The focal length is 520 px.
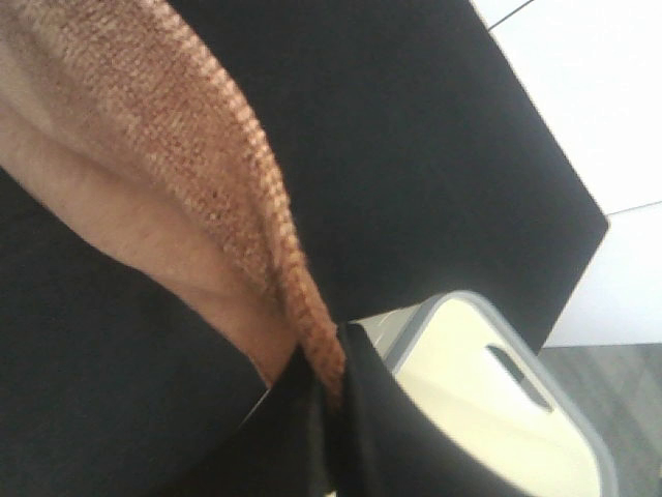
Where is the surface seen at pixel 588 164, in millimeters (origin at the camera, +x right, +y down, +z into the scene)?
(406, -105, 826)

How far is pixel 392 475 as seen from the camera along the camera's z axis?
0.06m

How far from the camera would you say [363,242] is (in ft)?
1.88

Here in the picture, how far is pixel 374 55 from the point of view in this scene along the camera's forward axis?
2.105 feet

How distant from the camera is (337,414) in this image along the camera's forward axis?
0.10m

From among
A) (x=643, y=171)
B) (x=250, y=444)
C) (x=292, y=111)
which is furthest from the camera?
(x=643, y=171)

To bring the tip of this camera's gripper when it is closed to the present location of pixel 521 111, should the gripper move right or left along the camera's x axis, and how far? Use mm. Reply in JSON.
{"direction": "right", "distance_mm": 288}

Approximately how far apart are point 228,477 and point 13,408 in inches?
15.27

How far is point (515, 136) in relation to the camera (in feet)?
2.52

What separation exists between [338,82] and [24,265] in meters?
0.37

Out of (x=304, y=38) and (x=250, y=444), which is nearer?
(x=250, y=444)

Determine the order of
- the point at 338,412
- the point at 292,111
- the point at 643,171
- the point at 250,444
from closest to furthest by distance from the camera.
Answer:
the point at 250,444 → the point at 338,412 → the point at 292,111 → the point at 643,171

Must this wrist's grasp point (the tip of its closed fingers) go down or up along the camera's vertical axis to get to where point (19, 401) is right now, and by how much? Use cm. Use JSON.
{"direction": "down", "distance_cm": 9.1}

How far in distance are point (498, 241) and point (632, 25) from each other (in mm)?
308

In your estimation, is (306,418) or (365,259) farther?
(365,259)

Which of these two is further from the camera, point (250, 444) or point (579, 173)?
point (579, 173)

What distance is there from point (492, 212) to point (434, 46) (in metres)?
0.24

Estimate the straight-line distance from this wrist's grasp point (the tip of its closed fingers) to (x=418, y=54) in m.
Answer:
0.63

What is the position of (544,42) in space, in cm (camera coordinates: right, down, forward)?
(29.4, -25.9, 72.1)

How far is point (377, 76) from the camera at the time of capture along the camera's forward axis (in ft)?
2.08

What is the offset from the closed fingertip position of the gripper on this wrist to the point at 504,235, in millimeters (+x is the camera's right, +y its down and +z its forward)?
(235, -24, 587)

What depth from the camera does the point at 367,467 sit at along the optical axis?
6.5 cm

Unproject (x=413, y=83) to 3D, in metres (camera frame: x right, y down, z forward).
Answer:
(0.105, -0.189, 0.669)

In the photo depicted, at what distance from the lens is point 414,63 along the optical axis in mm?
677

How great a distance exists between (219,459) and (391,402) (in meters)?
0.03

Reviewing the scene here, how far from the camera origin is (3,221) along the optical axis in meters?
0.39

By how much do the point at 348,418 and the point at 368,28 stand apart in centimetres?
62.5
